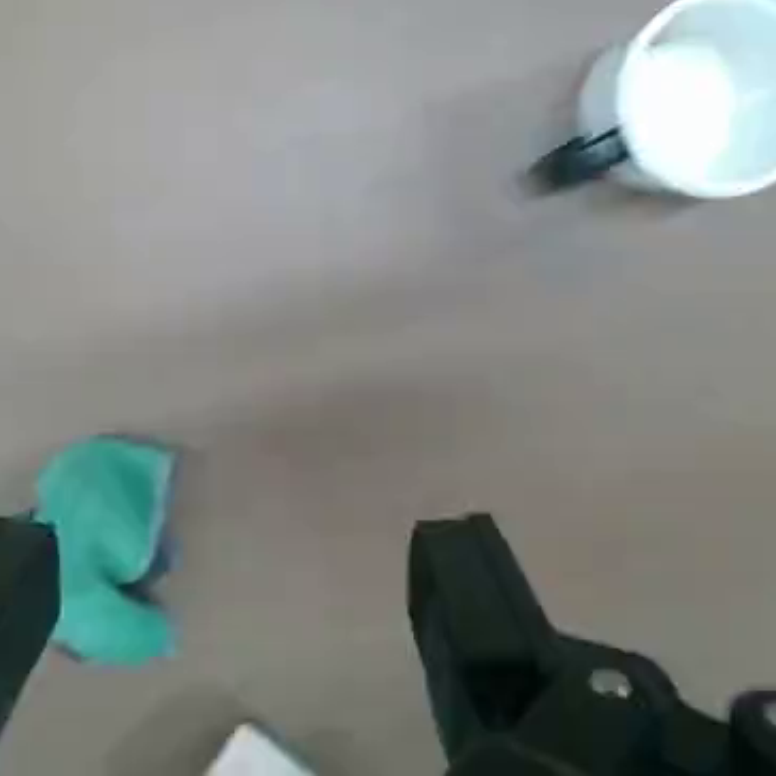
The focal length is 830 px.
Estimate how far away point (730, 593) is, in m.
0.48
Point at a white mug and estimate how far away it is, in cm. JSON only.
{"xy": [719, 99], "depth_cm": 43.4}
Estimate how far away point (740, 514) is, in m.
0.48
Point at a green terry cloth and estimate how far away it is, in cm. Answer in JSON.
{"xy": [103, 489], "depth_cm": 46.1}
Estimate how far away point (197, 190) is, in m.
0.47
